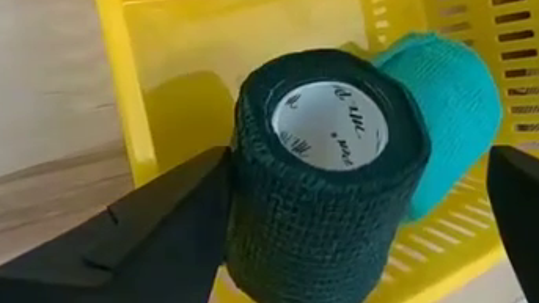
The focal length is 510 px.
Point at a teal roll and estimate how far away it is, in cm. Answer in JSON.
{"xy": [456, 102], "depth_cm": 14.9}
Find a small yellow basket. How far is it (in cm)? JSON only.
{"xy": [150, 24], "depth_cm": 15.3}
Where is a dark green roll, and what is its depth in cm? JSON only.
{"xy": [260, 214], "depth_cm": 10.0}
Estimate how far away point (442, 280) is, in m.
0.136
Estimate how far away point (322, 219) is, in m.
0.097
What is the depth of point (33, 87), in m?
0.139
